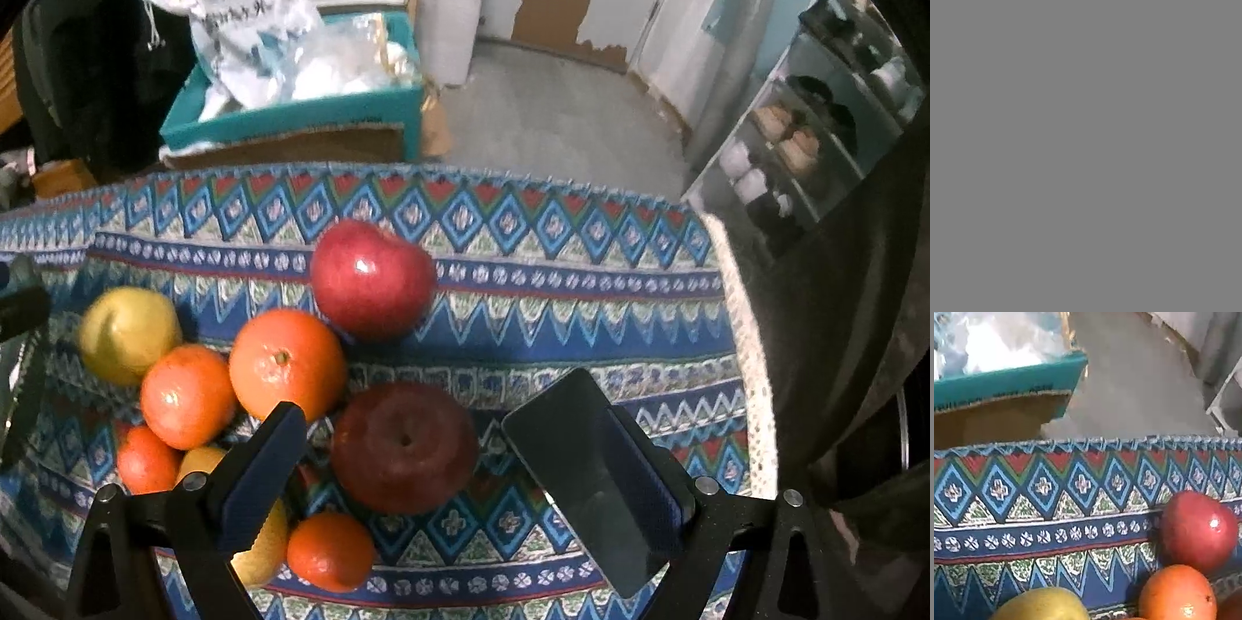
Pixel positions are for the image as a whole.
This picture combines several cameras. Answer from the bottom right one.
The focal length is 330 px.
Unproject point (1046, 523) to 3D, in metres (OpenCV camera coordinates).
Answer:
(-0.032, 0.045, 0.249)

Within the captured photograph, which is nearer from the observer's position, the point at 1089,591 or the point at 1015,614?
the point at 1015,614

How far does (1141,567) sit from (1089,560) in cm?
4.9

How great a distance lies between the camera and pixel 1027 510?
0.25 m

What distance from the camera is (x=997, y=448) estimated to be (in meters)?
0.26

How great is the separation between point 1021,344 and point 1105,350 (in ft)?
2.94

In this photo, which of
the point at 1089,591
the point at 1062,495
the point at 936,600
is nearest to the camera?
the point at 936,600

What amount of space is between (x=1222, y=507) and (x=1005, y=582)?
0.18m

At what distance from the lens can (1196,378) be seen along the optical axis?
1406 millimetres

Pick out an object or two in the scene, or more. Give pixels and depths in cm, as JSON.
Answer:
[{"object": "teal box", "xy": [951, 388], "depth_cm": 35.2}, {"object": "bright red apple", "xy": [1198, 529], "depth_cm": 24.0}]

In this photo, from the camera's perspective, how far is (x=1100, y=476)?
28.8 cm

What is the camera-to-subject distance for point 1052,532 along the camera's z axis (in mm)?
248

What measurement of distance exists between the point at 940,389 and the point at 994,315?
135 mm

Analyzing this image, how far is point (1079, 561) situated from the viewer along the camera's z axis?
0.25m

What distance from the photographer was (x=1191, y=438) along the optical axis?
0.37 metres

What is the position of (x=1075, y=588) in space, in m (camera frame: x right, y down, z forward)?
(-0.007, 0.090, 0.232)

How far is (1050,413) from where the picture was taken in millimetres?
500

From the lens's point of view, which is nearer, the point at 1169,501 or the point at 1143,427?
the point at 1169,501
